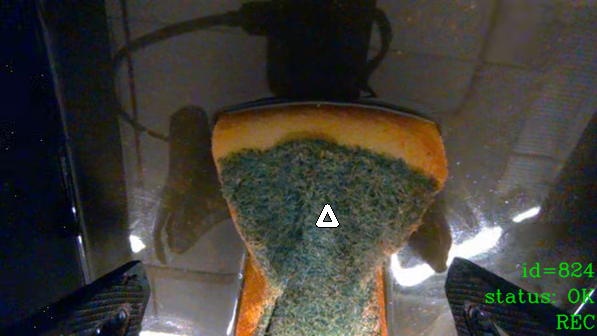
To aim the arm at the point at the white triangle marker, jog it 8 mm right and 28 mm up.
